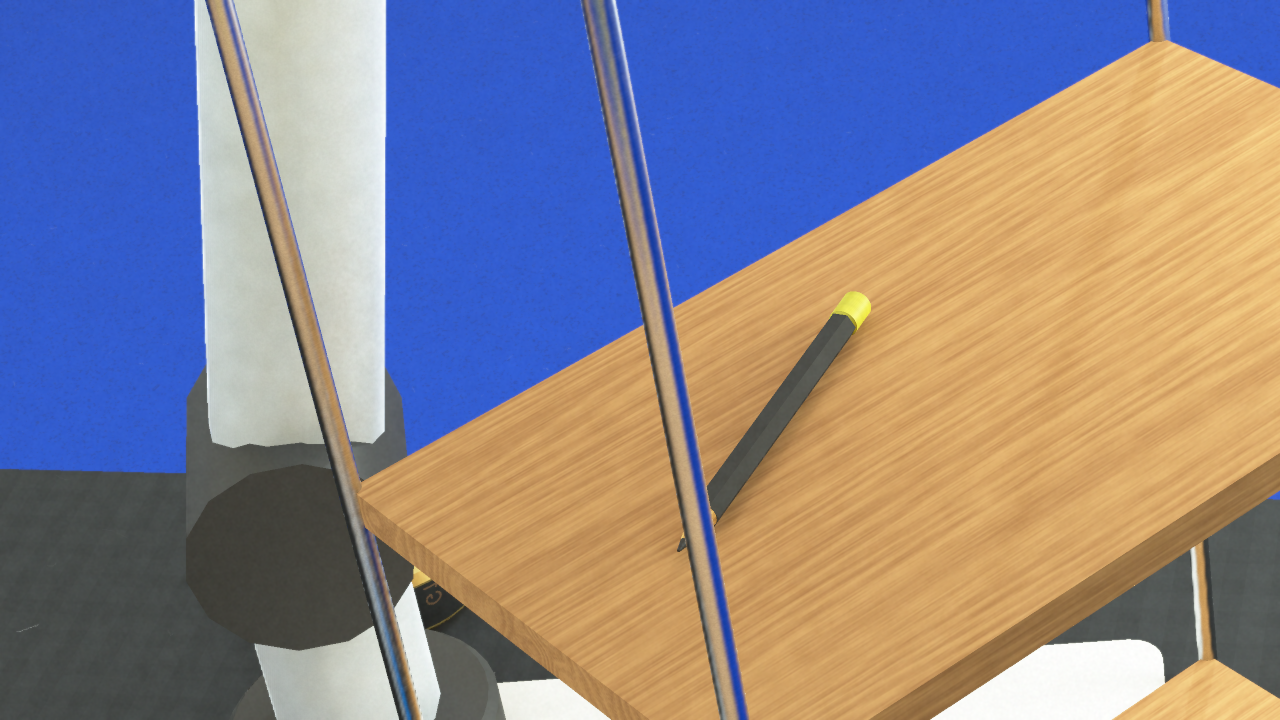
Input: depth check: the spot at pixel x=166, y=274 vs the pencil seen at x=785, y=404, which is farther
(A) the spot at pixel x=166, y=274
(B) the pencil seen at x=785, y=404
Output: (A)
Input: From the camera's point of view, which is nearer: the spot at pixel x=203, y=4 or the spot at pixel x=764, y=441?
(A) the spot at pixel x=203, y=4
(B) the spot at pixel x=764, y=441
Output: (B)
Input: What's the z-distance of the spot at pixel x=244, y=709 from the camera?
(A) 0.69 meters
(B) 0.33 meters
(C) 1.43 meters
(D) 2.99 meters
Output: (C)
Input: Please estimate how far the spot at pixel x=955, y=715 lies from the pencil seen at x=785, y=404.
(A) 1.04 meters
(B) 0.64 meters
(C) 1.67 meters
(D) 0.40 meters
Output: (D)
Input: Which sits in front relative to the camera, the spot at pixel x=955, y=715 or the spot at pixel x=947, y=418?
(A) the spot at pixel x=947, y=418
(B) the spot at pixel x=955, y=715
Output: (A)
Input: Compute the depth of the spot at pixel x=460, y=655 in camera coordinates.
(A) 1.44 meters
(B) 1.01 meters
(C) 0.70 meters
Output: (A)
